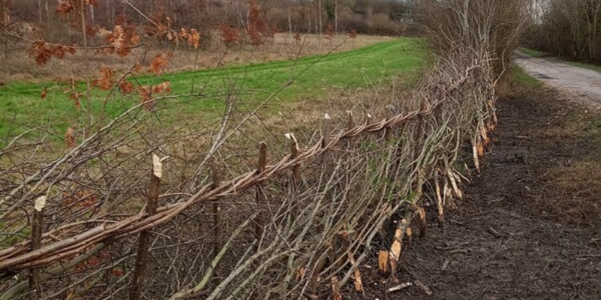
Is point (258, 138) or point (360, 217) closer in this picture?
point (360, 217)

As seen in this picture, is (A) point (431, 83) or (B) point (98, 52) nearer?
(B) point (98, 52)

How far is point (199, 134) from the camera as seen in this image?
332 cm

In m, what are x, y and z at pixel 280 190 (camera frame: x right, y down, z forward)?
(-0.14, 0.28, 3.61)

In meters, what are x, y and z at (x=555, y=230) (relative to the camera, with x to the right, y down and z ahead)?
(2.62, 0.83, 5.41)

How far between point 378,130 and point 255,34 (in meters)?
20.1

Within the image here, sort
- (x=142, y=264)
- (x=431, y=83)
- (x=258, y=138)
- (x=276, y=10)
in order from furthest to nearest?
(x=276, y=10) > (x=431, y=83) > (x=258, y=138) > (x=142, y=264)

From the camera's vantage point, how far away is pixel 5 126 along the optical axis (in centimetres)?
948

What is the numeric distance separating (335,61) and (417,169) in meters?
19.6

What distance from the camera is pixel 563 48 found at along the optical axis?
98.4 ft

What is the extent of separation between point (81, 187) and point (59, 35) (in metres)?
15.4

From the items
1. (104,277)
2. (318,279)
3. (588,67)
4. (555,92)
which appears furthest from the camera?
(588,67)

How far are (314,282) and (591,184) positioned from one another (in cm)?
436

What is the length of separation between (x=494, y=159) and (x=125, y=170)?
7.00 metres

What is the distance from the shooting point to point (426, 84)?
7.24 m

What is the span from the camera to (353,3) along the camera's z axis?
54.7m

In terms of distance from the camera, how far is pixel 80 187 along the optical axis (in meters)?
2.79

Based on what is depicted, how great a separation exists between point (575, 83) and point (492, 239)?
14.4 meters

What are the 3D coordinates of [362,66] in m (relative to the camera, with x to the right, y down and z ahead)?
(2.71, -3.67, 23.02)

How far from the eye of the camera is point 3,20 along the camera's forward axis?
12.6 feet

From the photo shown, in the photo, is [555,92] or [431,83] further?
[555,92]

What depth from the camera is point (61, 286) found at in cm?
233

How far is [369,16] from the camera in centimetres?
5250
